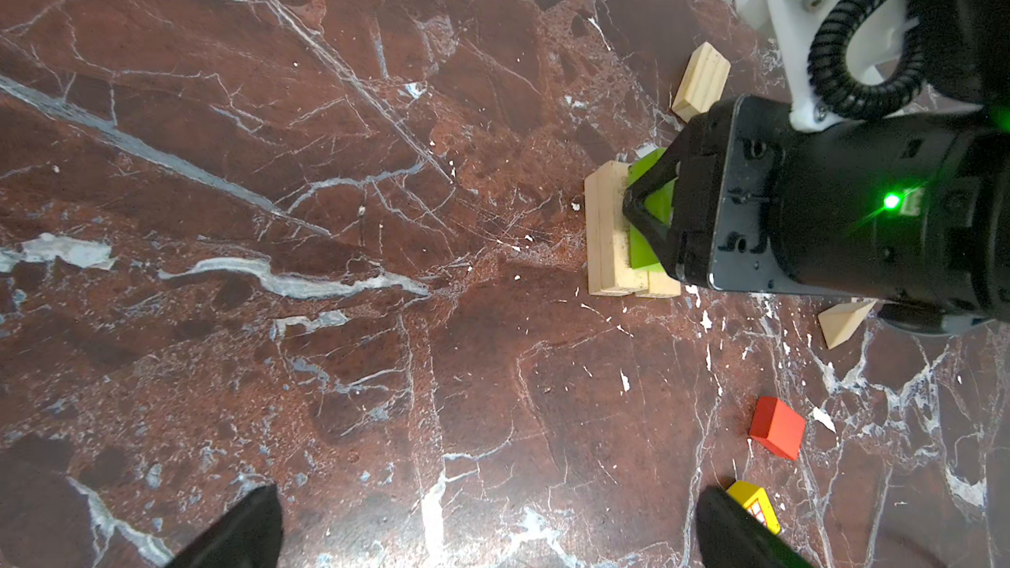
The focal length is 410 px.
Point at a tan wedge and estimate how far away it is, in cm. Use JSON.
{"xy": [844, 321], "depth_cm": 32.7}
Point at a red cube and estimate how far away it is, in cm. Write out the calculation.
Location: (777, 428)
Edges: (752, 420), (803, 434)
Apparent size = √((803 - 752)² + (434 - 420)²) = 53 px
Real size ≈ 3.7 cm
Distance from the camera = focal length · real size / apparent size = 410 · 3.7 / 53 = 28.6 cm
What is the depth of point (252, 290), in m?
0.206
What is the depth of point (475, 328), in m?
0.242
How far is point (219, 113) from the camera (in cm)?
21.3
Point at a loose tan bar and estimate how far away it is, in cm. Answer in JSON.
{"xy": [701, 80], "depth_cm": 31.7}
